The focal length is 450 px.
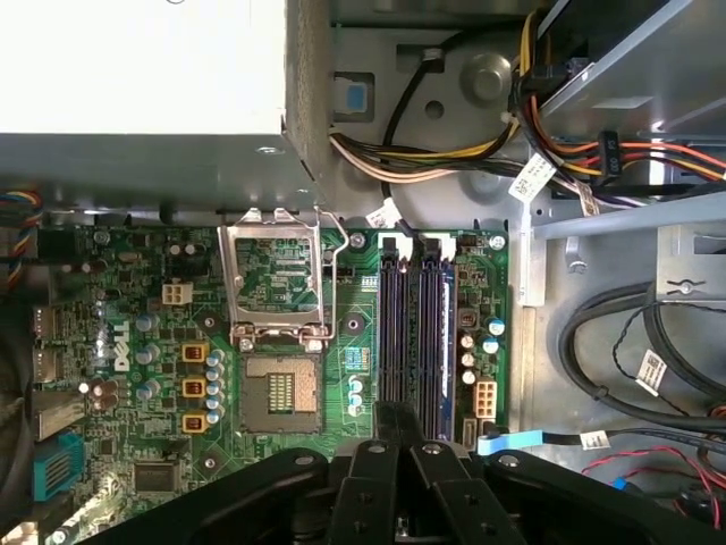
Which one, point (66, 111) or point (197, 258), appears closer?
point (66, 111)

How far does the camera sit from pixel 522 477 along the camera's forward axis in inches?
3.95

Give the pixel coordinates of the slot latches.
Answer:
[405,243]

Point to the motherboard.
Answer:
[110, 340]

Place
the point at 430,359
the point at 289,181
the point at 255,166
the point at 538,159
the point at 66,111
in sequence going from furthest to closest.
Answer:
the point at 430,359
the point at 538,159
the point at 289,181
the point at 255,166
the point at 66,111

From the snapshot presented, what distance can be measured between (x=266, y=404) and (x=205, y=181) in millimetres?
131

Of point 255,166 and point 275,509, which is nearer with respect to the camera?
point 275,509

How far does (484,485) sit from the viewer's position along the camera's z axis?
0.094 metres

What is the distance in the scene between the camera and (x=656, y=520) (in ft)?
0.266

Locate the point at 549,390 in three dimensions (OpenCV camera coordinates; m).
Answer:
(0.104, 0.063, 0.250)

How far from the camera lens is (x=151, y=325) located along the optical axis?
231mm

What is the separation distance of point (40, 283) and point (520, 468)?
212 millimetres

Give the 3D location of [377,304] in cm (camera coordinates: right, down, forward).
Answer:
(0.7, 1.4, 23.1)

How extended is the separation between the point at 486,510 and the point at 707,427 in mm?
202

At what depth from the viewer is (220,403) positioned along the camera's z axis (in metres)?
0.234

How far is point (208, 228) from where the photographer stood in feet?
0.759

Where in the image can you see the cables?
(530,177)

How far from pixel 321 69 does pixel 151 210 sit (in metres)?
0.124

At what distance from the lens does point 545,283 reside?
9.39 inches

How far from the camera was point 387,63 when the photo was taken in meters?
0.238
